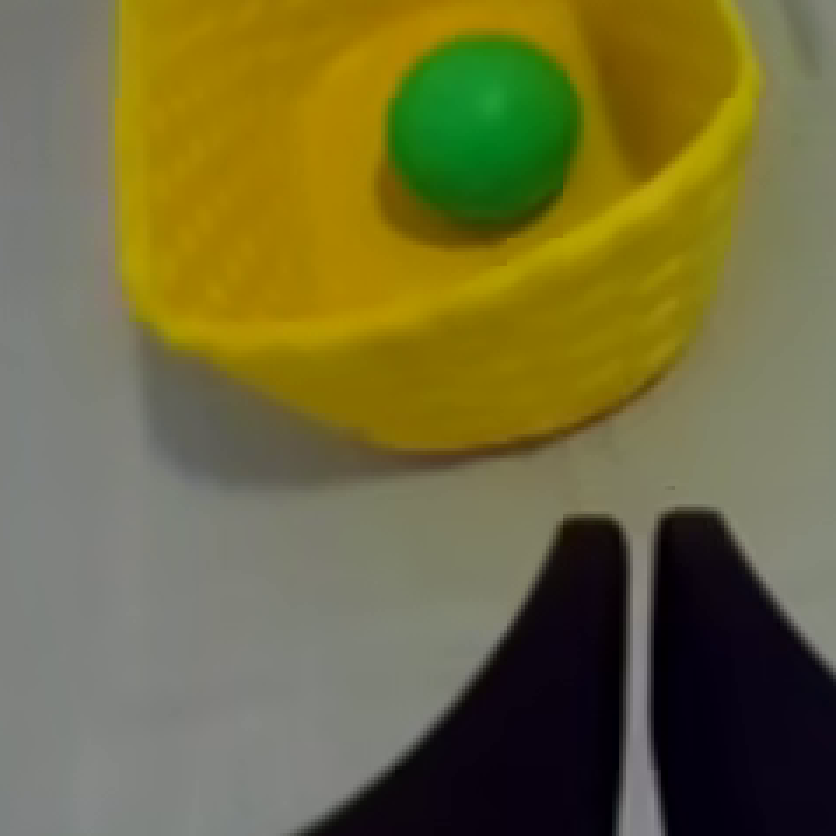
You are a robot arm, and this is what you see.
Check whether the green toy pear measures more than 4 centimetres from side to side.
Answer: yes
How much distance separates the camera from the green toy pear, in cm? Round it.
Answer: about 45 centimetres
